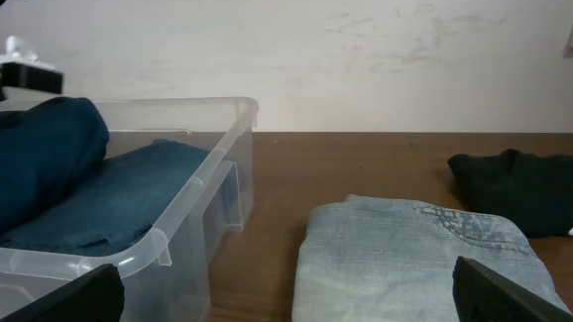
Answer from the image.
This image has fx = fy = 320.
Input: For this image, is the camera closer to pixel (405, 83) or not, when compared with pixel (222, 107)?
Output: No.
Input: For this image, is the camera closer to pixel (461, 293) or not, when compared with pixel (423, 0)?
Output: Yes.
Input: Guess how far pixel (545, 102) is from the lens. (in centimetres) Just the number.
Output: 55.4
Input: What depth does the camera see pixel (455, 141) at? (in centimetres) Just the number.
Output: 56.9
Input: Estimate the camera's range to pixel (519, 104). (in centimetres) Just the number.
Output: 56.1
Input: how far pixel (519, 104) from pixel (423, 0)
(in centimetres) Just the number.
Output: 24.7
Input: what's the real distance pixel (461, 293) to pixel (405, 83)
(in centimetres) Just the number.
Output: 53.2
